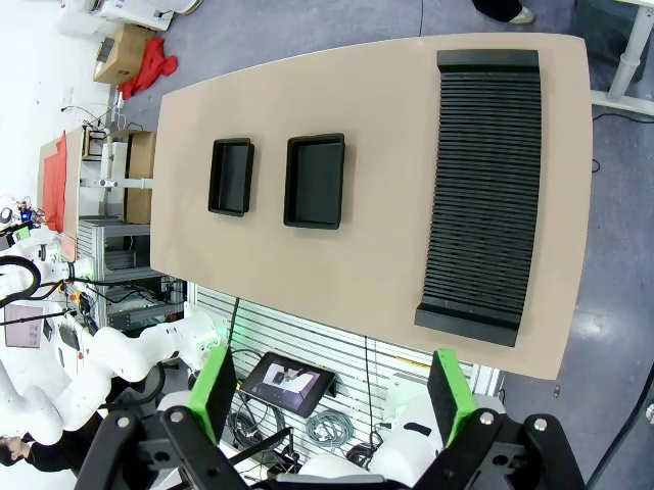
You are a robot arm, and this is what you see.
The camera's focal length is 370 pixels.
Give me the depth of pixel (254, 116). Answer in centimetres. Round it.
85 centimetres.
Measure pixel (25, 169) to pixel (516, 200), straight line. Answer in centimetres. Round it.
365 centimetres.
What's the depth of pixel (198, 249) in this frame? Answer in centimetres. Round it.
100 centimetres.
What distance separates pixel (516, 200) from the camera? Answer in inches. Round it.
21 inches.
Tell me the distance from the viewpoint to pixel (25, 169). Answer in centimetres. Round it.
243 centimetres.
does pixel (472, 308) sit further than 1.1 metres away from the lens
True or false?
False.
